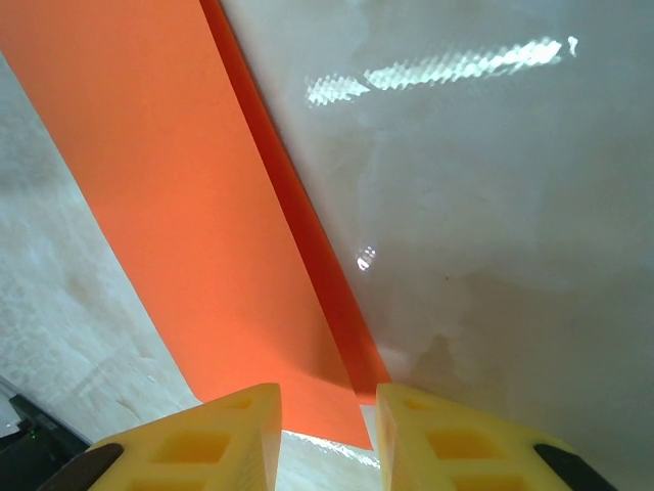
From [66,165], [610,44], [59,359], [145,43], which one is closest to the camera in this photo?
[610,44]

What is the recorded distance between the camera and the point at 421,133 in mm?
67

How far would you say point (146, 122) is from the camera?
10.5cm

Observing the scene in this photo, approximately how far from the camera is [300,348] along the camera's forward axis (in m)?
0.109

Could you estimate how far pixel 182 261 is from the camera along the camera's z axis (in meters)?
0.124

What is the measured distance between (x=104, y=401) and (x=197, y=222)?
20.6 centimetres

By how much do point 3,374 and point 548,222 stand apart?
0.565m

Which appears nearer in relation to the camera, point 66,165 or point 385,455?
point 385,455

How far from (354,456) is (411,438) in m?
0.064

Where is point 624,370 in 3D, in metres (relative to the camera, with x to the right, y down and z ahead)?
(0.049, 0.020, 0.065)

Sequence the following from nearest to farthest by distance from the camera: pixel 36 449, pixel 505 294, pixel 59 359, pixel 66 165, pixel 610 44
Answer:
pixel 610 44 → pixel 505 294 → pixel 66 165 → pixel 59 359 → pixel 36 449

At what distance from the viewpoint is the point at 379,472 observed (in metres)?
0.116

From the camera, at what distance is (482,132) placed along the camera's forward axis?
62 mm

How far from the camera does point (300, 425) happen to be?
0.127 m

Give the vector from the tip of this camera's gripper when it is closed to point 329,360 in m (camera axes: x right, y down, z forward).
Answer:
(0.000, -0.007, 0.011)

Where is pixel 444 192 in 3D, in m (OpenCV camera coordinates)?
(0.020, -0.010, 0.069)

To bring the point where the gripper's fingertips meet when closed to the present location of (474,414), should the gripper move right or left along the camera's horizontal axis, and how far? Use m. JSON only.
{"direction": "right", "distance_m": 0.026}

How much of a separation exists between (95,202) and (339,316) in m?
0.102

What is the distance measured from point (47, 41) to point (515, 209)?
0.133 m

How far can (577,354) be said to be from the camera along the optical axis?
0.224ft

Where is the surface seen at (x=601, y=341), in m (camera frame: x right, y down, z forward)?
(0.045, 0.015, 0.065)

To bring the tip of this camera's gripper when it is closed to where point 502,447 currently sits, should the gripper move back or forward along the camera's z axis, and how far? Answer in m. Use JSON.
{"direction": "back", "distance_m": 0.031}

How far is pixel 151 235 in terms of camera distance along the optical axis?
129 mm

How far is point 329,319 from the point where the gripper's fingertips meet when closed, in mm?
19

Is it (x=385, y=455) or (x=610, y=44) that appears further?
(x=385, y=455)

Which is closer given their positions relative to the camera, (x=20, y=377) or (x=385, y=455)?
(x=385, y=455)
